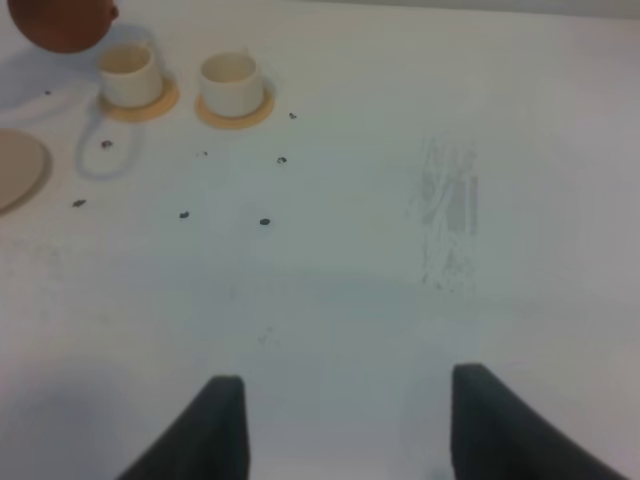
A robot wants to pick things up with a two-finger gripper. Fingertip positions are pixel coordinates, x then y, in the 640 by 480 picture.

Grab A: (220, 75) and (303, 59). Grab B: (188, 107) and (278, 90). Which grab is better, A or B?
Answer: B

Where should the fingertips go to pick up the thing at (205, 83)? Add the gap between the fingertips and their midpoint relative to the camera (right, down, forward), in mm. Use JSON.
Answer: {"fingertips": [[190, 101], [274, 90]], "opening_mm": 77, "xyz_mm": [-78, -136, 553]}

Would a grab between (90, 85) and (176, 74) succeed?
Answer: Yes

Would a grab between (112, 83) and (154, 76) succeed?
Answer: No

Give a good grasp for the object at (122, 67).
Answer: [[84, 91], [179, 80]]

